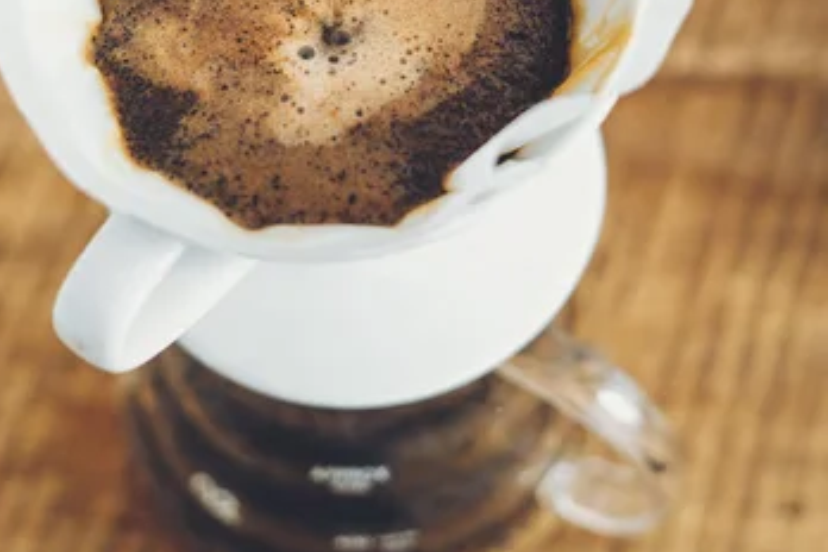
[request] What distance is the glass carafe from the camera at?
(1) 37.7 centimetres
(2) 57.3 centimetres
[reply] (2) 57.3 centimetres
